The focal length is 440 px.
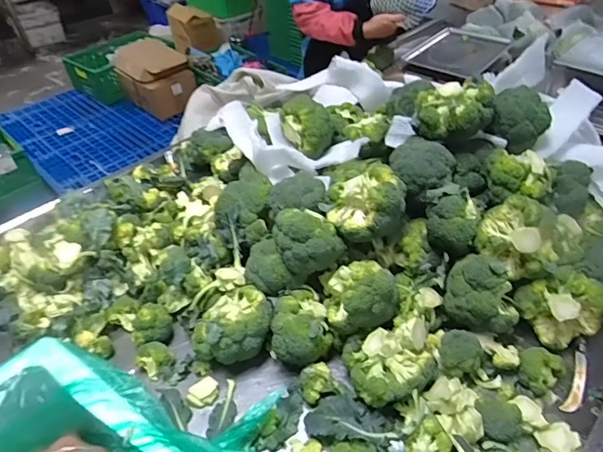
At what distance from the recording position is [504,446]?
603 millimetres

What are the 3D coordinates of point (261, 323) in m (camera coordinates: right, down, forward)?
(-0.063, 0.156, 0.708)

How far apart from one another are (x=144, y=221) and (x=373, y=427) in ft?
2.155

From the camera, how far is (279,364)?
2.468 ft

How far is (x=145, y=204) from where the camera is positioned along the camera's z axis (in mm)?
1001

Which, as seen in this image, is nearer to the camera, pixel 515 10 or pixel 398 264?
pixel 398 264

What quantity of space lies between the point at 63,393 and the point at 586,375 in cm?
74.1

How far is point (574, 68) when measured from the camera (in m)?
1.241

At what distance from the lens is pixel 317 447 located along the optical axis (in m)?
0.615

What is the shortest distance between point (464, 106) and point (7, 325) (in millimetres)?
851

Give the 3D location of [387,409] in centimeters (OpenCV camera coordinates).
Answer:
(13.0, 27.8, 65.9)

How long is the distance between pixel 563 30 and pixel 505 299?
1.564 metres

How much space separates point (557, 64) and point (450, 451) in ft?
4.021

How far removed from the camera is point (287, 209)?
755mm

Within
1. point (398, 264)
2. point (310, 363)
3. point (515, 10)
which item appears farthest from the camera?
point (515, 10)

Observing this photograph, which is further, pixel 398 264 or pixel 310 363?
pixel 398 264

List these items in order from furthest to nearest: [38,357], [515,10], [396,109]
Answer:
[515,10]
[396,109]
[38,357]

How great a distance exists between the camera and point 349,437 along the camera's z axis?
0.594 meters

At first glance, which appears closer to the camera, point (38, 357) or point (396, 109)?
point (38, 357)

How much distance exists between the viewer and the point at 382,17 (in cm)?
143.6

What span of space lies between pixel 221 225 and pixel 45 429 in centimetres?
45.9

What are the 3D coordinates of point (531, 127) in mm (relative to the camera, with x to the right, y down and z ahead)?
(442, -189, 819)

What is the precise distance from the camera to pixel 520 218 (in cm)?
70.7
